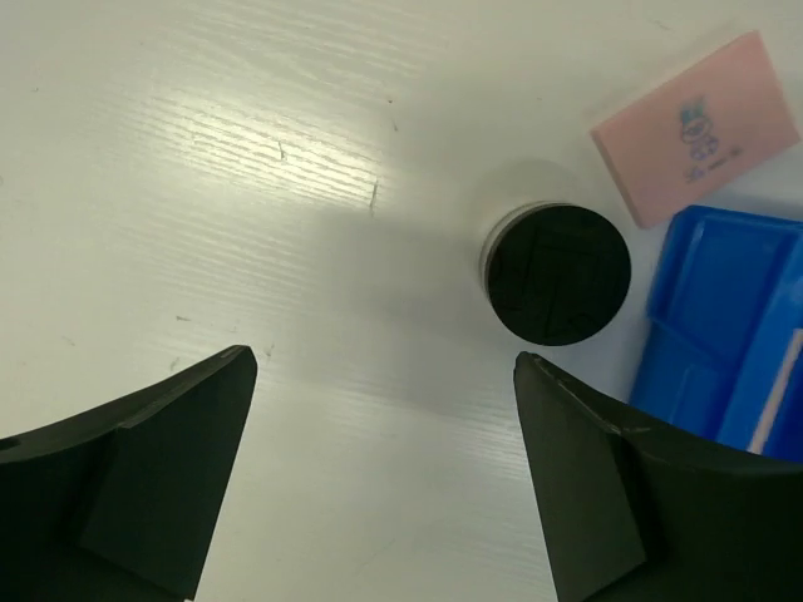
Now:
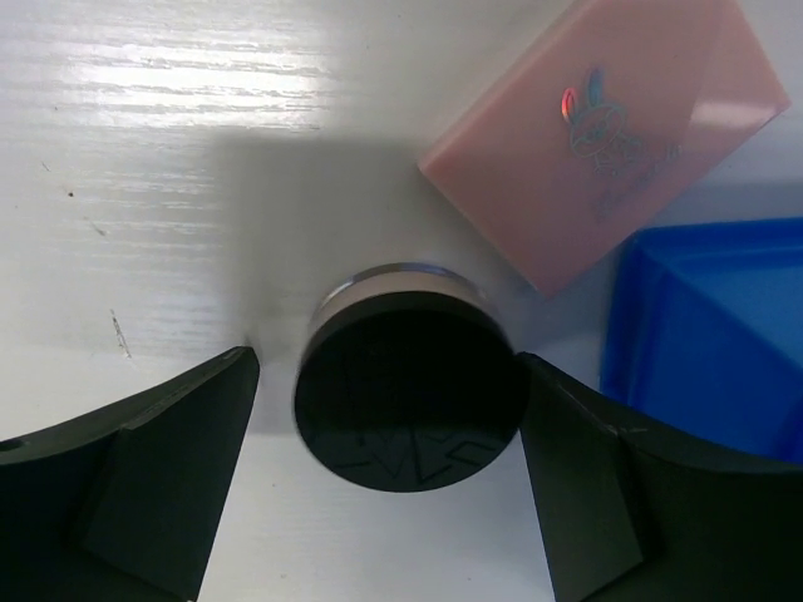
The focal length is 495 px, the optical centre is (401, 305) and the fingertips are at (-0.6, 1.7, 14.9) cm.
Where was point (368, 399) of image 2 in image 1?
[536, 259]
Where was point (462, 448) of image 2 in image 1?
[579, 318]
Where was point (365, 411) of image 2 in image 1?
[531, 268]
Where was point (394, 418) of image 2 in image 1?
[546, 278]
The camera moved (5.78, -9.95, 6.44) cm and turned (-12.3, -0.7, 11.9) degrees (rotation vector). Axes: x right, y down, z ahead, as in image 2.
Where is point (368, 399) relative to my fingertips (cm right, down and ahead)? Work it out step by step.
Match in image 1: (536, 259)
Lens distortion: small
Corrected for the turn = (536, 259) rotated by (12.3, 0.7, -11.9) degrees = (525, 119)
Disparity in y = 119 - 399 = -280 px
Pixels from centre = 119 - 305 = -186 px
Depth = (focal length * move down - pixels from centre * move ahead) / disparity = (495 * (-9.95) - (-186) * 6.44) / (-280) = (-4925.25 - (-1197.84)) / (-280) = -3727.41 / (-280) = 13.3 cm
Right of the camera = (x - centre x) * depth / focal length = (368 - 401) * 13.3 / 495 = -0.9 cm
Down from the camera = (y - centre y) * depth / focal length = (399 - 305) * 13.3 / 495 = 2.5 cm
From the fingertips = (right, down, depth) - fingertips = (-0.9, 2.5, 13.3) - (-0.6, 1.7, 14.9) = (-0.3, 0.8, -1.6) cm
Between the fingers? yes
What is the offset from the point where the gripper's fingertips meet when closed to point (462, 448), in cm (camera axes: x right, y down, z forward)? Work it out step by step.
Match in image 1: (579, 318)
Lens distortion: small
Corrected for the turn = (579, 318) rotated by (12.3, 0.7, -11.9) degrees = (578, 172)
Disparity in y = 172 - 448 = -276 px
Pixels from centre = 172 - 305 = -133 px
Depth = (focal length * move down - pixels from centre * move ahead) / disparity = (495 * (-9.95) - (-133) * 6.44) / (-276) = (-4925.25 - (-856.52)) / (-276) = -4068.73 / (-276) = 14.7 cm
Right of the camera = (x - centre x) * depth / focal length = (462 - 401) * 14.7 / 495 = 1.8 cm
Down from the camera = (y - centre y) * depth / focal length = (448 - 305) * 14.7 / 495 = 4.2 cm
From the fingertips = (right, down, depth) - fingertips = (1.8, 4.2, 14.7) - (-0.6, 1.7, 14.9) = (2.4, 2.5, -0.2) cm
Between the fingers? maybe
